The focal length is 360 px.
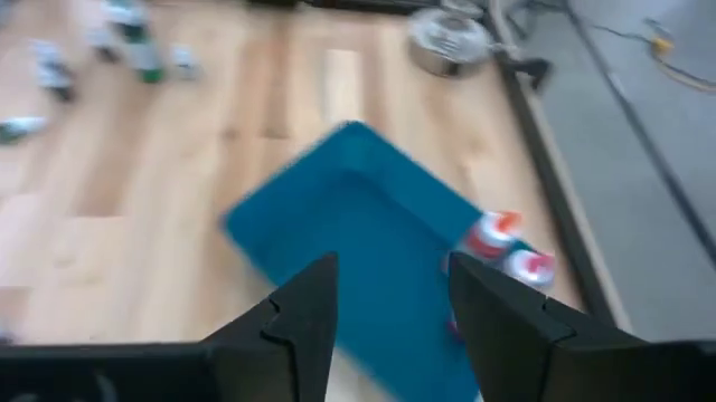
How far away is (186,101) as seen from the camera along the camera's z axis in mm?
463

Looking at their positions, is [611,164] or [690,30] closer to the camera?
[611,164]

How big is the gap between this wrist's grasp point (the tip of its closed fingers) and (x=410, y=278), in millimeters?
278

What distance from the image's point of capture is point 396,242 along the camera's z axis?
39.8 cm

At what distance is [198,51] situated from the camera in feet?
1.682

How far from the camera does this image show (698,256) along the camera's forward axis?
1.514 metres

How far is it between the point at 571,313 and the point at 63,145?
511 mm

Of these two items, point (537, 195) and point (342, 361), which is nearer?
point (342, 361)

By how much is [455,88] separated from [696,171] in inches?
77.53

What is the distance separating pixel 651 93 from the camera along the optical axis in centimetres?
209.8

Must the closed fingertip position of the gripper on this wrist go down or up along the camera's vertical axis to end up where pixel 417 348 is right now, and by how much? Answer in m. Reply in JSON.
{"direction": "down", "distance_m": 0.119}

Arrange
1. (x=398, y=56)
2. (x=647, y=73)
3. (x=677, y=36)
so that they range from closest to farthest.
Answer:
(x=398, y=56) → (x=647, y=73) → (x=677, y=36)

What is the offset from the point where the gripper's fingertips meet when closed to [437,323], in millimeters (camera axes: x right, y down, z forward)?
(67, 100, 248)

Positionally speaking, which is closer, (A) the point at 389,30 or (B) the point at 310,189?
(B) the point at 310,189

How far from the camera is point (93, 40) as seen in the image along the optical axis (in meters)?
0.497

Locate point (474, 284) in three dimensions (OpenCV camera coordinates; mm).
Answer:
(27, 19, 86)

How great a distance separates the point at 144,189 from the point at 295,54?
0.288 metres

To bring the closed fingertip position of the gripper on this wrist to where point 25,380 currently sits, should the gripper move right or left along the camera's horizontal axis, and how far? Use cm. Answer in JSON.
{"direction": "left", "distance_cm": 4.4}

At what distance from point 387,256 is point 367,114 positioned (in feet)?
0.678

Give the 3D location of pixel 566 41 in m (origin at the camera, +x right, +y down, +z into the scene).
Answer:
(1.312, -1.021, 2.276)

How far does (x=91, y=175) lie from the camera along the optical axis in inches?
15.39

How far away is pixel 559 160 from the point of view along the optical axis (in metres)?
0.481

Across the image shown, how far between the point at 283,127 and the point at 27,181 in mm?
276

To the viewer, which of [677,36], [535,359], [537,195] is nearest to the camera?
[535,359]

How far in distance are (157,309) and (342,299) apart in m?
0.171

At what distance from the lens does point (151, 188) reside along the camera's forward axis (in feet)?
1.289

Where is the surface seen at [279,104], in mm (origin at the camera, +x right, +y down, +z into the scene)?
(-106, -131, 481)
